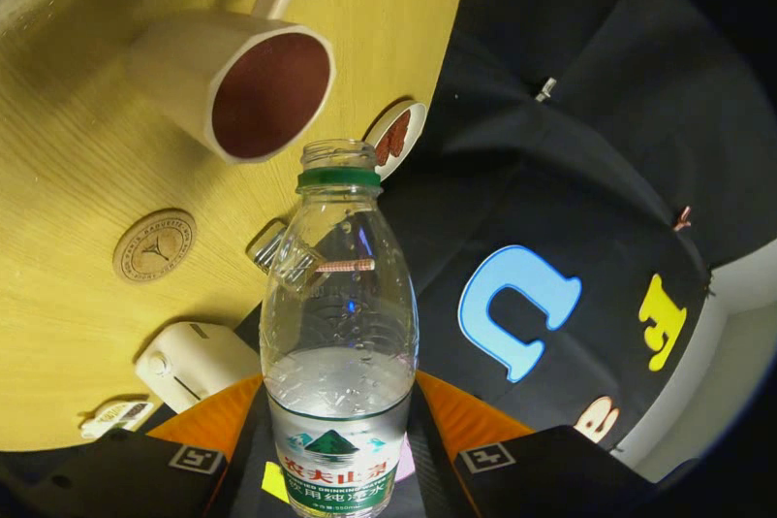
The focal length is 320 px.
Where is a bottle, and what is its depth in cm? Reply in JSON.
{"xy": [340, 335], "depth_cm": 10.0}
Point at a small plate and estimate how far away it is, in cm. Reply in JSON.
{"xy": [409, 109], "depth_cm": 51.6}
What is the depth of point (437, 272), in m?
0.666
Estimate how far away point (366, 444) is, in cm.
9.5
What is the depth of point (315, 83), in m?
0.175
